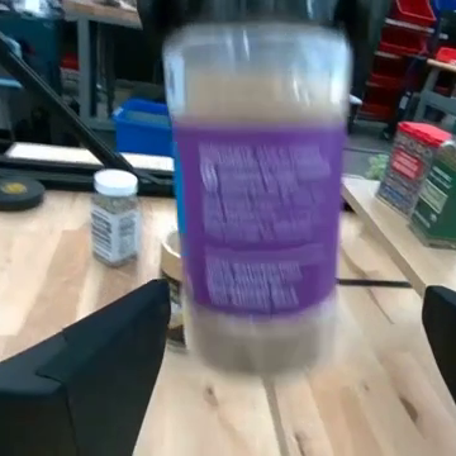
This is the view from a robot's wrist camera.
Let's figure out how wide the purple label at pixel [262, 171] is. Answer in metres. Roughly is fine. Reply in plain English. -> The span of the purple label at pixel [262, 171] from edge to edge is 0.04 m.
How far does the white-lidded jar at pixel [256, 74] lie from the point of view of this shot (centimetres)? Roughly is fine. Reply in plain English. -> Seen from the camera, the white-lidded jar at pixel [256, 74] lies at a depth of 9 cm.
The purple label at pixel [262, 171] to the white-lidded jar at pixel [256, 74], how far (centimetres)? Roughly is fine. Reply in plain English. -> Measured point to point, the purple label at pixel [262, 171] and the white-lidded jar at pixel [256, 74] are 2 cm apart.
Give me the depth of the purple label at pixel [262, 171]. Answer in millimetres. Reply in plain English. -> From where the picture was taken, the purple label at pixel [262, 171] is about 94 mm away.
